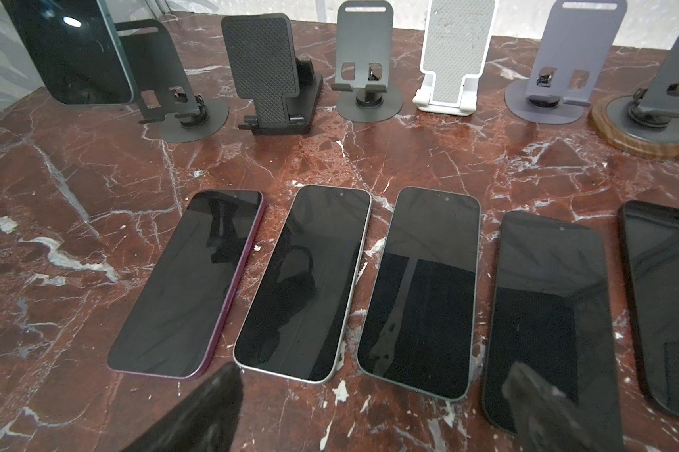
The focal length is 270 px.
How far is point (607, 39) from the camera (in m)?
0.239
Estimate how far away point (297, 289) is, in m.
0.201
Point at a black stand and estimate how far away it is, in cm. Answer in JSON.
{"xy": [276, 79], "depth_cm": 27.6}
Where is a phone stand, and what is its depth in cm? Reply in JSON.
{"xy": [545, 98], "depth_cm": 26.5}
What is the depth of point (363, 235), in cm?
22.1
